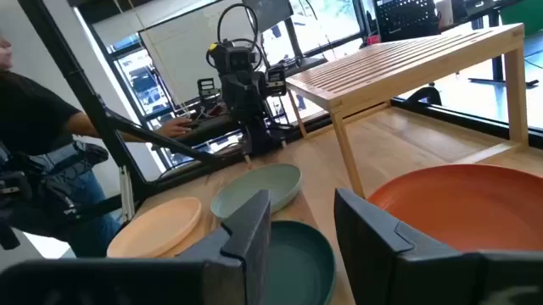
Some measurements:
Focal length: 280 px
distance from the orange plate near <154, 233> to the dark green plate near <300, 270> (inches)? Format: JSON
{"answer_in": 14.5}

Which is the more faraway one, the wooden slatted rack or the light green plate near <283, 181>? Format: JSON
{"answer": "light green plate"}

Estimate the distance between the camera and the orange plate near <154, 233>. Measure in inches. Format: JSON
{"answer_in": 21.9}

